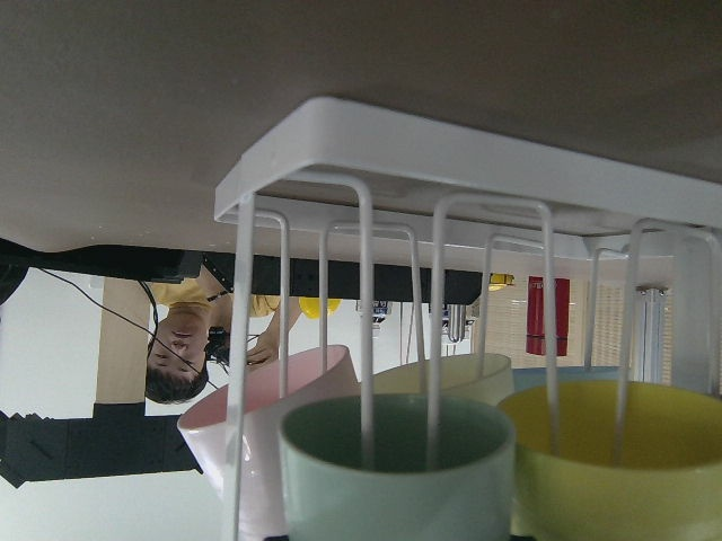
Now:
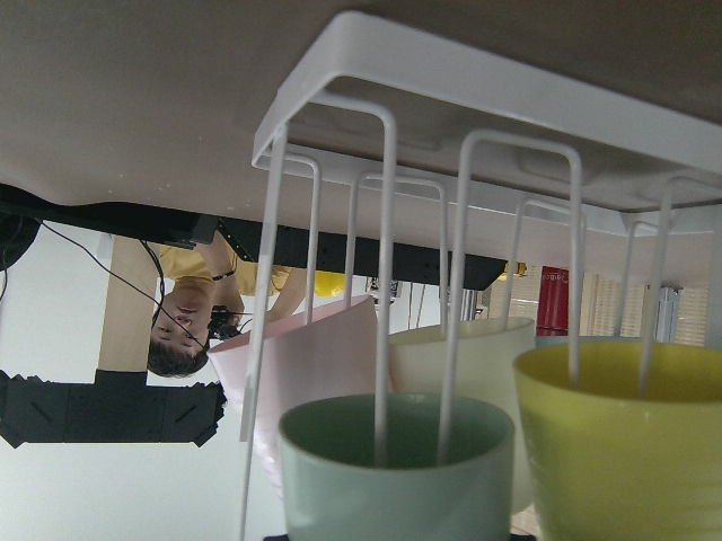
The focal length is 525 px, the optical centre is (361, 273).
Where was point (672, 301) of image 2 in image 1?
[659, 302]
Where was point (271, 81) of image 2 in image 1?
[226, 161]
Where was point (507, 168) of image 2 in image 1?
[467, 211]
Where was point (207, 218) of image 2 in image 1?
[191, 254]
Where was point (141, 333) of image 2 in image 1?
[137, 364]
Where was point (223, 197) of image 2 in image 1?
[204, 238]
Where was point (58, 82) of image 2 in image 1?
[24, 167]
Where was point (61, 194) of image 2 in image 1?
[44, 243]
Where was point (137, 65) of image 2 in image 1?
[97, 154]
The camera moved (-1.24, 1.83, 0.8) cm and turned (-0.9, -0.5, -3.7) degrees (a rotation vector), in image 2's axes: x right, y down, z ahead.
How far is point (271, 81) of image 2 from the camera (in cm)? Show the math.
Match in image 1: (226, 161)
Lens distortion: small
Corrected for the turn = (226, 161) rotated by (0.9, 0.5, 3.7) degrees = (238, 144)
Shift in y = 144 - 81 = 63 px
Pixels from centre = 144 - 273 = -129 px
Depth = (focal length × move down - pixels from centre × move ahead) / shift = (525 × 1.83 - (-129) × 0.8) / 63 = (960.75 - (-103.2)) / 63 = 1063.95 / 63 = 16.9 cm
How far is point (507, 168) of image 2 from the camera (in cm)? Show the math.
Match in image 1: (467, 211)
Lens distortion: small
Corrected for the turn = (467, 211) rotated by (0.9, 0.5, 3.7) degrees = (476, 210)
Shift in y = 210 - 168 = 42 px
Pixels from centre = 210 - 273 = -63 px
Depth = (focal length × move down - pixels from centre × move ahead) / shift = (525 × 1.83 - (-63) × 0.8) / 42 = (960.75 - (-50.4)) / 42 = 1011.15 / 42 = 24.1 cm
